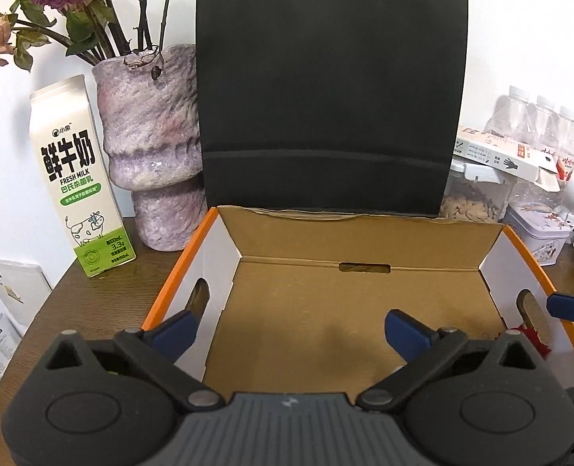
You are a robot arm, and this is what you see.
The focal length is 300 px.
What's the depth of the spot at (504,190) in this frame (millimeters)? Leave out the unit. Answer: 282
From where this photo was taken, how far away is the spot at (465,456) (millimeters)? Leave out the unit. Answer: 34
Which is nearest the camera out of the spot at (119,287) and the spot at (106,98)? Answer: spot at (106,98)
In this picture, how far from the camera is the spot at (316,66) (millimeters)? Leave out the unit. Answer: 231
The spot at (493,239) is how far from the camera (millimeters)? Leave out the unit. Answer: 282
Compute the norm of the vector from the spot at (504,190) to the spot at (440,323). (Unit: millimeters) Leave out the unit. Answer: 183
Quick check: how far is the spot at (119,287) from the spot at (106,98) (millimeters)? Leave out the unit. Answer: 209
